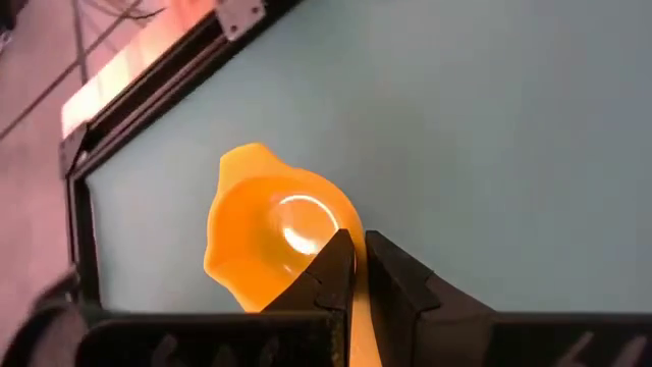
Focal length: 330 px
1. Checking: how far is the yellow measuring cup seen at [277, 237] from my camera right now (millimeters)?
124 mm
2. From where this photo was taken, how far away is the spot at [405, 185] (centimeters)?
25.1 cm
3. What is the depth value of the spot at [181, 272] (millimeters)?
323 mm
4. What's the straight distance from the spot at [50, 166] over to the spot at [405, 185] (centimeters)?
278.3 cm
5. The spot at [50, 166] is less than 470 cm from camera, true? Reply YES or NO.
YES
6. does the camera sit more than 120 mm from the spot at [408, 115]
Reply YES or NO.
YES
